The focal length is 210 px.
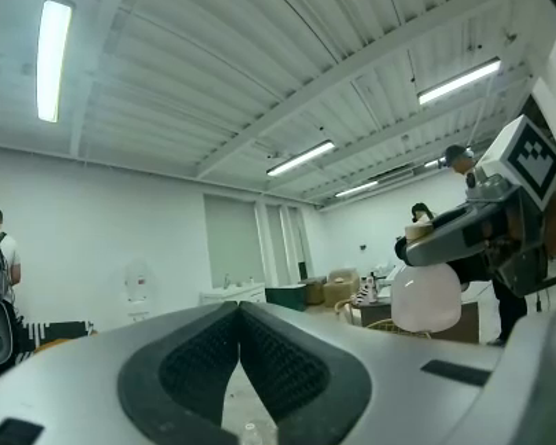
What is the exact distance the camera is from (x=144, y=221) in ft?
8.446

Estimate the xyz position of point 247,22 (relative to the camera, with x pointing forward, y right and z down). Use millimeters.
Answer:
(1142, -163, -1500)

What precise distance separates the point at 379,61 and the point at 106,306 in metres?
4.005

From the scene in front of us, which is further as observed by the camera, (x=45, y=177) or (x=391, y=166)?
(x=391, y=166)

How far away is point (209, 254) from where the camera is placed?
3373mm

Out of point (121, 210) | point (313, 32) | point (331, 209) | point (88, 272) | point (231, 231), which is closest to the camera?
point (313, 32)

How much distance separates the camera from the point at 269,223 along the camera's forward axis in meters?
4.832

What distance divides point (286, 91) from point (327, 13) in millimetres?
923

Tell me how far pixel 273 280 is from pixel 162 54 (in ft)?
13.921

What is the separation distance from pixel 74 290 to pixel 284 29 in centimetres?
344.2

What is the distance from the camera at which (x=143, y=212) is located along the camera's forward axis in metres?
2.585

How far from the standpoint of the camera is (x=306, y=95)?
198.0cm

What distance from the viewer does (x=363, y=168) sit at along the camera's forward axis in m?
4.845

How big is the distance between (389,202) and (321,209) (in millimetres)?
1820

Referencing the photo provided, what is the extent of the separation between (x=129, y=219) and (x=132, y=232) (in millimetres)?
199

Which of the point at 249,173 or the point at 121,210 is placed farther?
the point at 249,173

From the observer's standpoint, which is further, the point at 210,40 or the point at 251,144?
the point at 251,144

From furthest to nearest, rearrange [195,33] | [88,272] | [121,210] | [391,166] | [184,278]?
[391,166]
[184,278]
[121,210]
[88,272]
[195,33]

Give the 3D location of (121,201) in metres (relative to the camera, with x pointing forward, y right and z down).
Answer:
(2.341, -2.139, -0.254)

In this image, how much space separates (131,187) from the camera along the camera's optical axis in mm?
2480

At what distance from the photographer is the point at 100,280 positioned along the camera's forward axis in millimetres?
1963

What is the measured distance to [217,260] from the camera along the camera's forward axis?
3.494 metres

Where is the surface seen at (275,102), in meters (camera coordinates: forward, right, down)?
(2.155, 0.006, -1.373)
